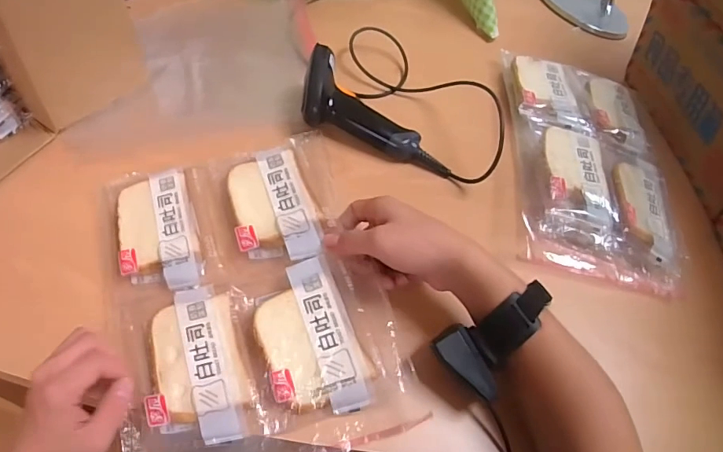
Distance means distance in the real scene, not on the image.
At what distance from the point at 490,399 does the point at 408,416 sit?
7.0 centimetres

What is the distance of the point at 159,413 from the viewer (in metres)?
0.339

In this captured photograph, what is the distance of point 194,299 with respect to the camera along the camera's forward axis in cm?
39.5

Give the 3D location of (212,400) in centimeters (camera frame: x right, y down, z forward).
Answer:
(-11.2, 13.8, 35.0)

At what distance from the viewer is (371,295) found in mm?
414

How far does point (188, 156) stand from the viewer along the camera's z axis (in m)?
0.506

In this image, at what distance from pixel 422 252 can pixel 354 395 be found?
122 mm

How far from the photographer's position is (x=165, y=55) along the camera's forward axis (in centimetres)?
59.3

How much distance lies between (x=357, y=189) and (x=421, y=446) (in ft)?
0.862

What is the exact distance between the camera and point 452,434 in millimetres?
380

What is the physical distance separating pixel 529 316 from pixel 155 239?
0.335m

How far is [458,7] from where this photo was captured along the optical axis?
2.412 ft

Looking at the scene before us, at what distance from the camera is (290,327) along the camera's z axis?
0.392 metres

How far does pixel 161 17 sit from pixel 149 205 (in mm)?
372

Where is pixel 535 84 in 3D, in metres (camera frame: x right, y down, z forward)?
(0.236, -0.176, 0.581)

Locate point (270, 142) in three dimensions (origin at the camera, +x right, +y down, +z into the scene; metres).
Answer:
(-0.097, -0.092, 0.519)

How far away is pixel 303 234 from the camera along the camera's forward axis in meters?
0.438

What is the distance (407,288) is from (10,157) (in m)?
0.482
